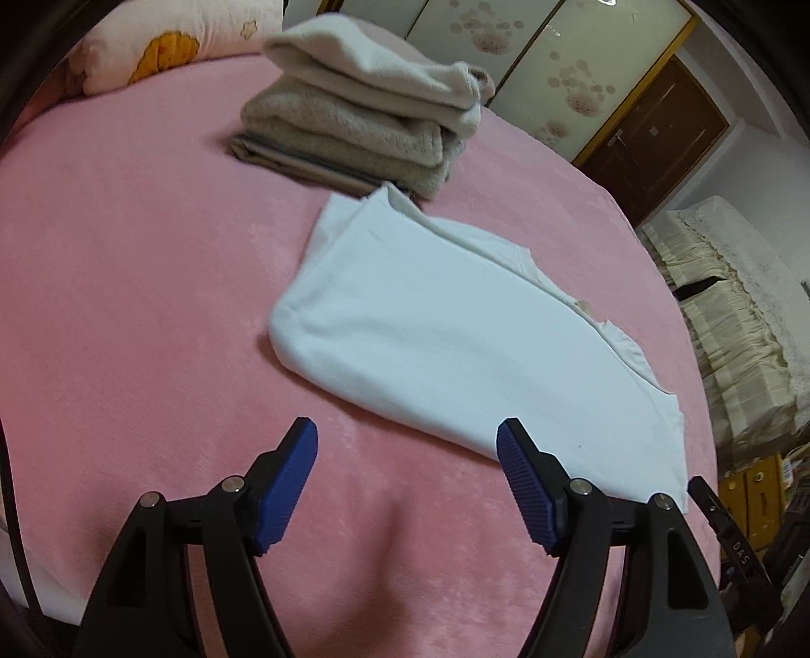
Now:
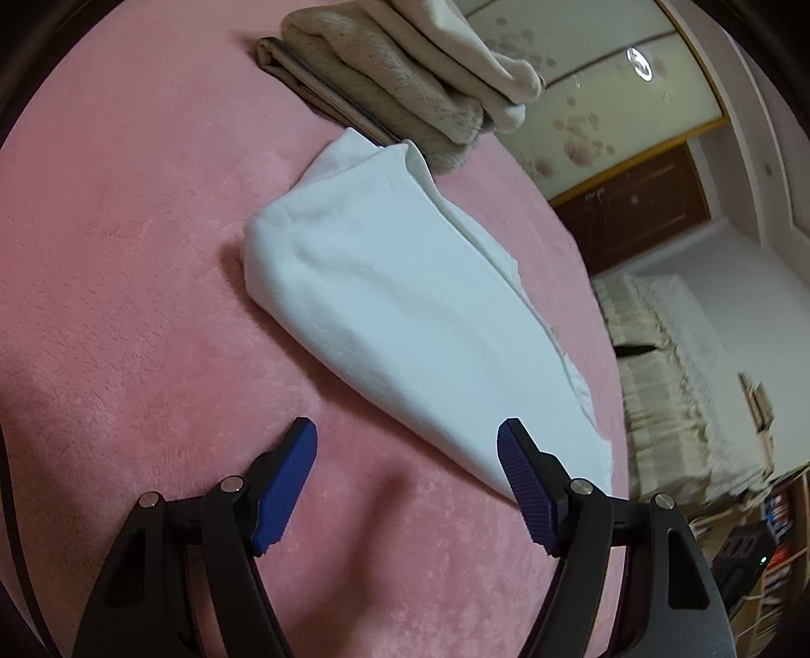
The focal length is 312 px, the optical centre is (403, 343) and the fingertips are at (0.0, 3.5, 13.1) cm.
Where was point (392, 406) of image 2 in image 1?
[408, 420]
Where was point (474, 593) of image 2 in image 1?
[510, 563]
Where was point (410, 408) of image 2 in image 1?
[425, 418]
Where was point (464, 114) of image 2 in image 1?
[422, 141]
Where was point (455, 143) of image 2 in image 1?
[429, 167]
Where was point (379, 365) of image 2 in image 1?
[388, 393]
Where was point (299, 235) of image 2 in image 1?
[303, 317]
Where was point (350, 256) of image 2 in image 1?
[349, 315]
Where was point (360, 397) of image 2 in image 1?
[381, 418]
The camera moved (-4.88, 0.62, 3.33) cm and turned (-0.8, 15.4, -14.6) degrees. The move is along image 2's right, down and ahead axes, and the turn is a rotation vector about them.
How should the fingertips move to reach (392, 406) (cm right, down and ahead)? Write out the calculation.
Match in image 1: (408, 420)
Lens distortion: small
Without the rotation = (408, 420) rotated by (0.8, -15.4, 14.6) degrees = (303, 406)
Shift in x = 303 - 392 = -89 px
Pixels from centre = 303 - 403 = -100 px
Depth = (focal length * move right - pixels from centre * move ahead) / shift = (312 * (-4.88) - (-100) * 3.33) / (-89) = (-1522.56 - (-333)) / (-89) = -1189.56 / (-89) = 13.4 cm
Right of the camera = (x - centre x) * depth / focal length = (392 - 403) * 13.4 / 312 = -0.5 cm
Down from the camera = (y - centre y) * depth / focal length = (406 - 343) * 13.4 / 312 = 2.7 cm
Offset = (right, down, depth) - fingertips = (-0.5, 2.7, 13.4) - (0.0, 3.5, 13.1) = (-0.5, -0.8, 0.3) cm
Is that point where the fingertips would close? maybe
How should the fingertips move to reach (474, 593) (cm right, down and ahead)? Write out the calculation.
Match in image 1: (510, 563)
Lens distortion: large, but it mostly cancels out here
Without the rotation = (510, 563) rotated by (0.8, -15.4, 14.6) degrees = (368, 559)
Shift in x = 368 - 474 = -106 px
Pixels from centre = 368 - 403 = -35 px
Depth = (focal length * move right - pixels from centre * move ahead) / shift = (312 * (-4.88) - (-35) * 3.33) / (-106) = (-1522.56 - (-116.55)) / (-106) = -1406.01 / (-106) = 13.3 cm
Right of the camera: about 4.0 cm
Down from the camera: about 14.3 cm
Offset = (right, down, depth) - fingertips = (4.0, 14.3, 13.3) - (0.0, 3.5, 13.1) = (4.0, 10.8, 0.2) cm
Is that point where the fingertips would close? no
